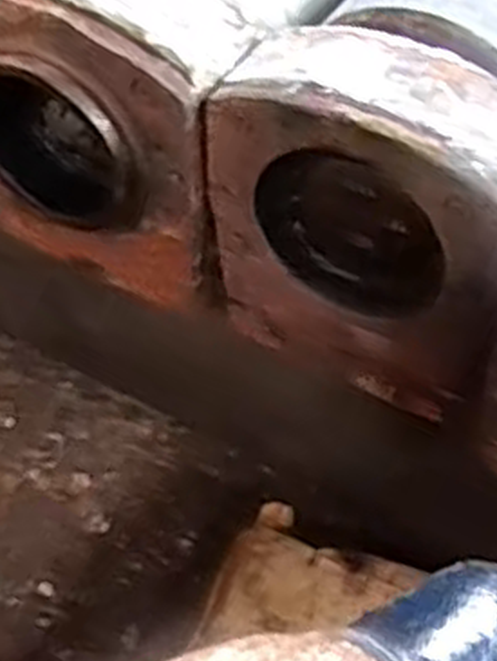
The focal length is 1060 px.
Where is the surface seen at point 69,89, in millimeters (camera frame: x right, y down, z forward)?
(-85, -116, 513)

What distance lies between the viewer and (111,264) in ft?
2.045

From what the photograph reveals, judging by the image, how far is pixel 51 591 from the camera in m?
0.858

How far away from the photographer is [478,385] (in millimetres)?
511

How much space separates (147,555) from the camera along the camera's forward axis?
876 millimetres

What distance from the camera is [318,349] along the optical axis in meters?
0.579

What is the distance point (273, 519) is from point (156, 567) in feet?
0.359

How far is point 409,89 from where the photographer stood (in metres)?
0.474

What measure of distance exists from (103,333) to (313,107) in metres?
0.432

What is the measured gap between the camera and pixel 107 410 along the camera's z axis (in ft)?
3.144

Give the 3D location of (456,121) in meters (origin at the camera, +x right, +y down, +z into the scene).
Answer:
(0.092, -0.092, 0.464)

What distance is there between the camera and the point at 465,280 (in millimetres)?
481

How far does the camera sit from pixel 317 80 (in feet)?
1.575

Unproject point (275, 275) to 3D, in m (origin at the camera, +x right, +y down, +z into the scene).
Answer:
(0.015, -0.029, 0.559)

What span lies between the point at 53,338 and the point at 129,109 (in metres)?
0.403

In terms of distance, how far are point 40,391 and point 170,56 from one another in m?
0.514
